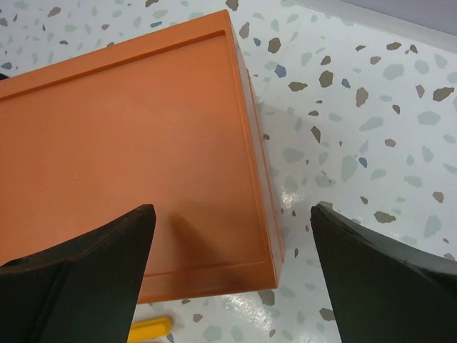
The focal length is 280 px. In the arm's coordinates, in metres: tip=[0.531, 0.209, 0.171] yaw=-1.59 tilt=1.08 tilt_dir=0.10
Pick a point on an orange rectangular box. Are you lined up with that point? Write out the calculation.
Orange rectangular box: pixel (146, 119)
Spot straight below the gripper: (232, 210)
Offset right in the image ~ -0.053 m
Offset up in the image ~ 0.055 m
Image right, in the arm's axes = (cos(yaw), sin(yaw)) = (cos(-1.59), sin(-1.59)) = (-0.019, -1.000)
Image up, in the arm's axes = (-sin(yaw), cos(yaw)) = (1.000, -0.019)
Move = offset right * image right + offset up * image up = -0.053 * (-0.019, -1.000) + 0.055 * (1.000, -0.019) = (0.056, 0.052) m
Target = tip + move = (0.531, 0.209) + (0.056, 0.052) = (0.587, 0.261) m
Length of the move = sqrt(0.056**2 + 0.052**2) = 0.076 m
Lined up (within 0.02 m)? 0.076 >= 0.02, so no
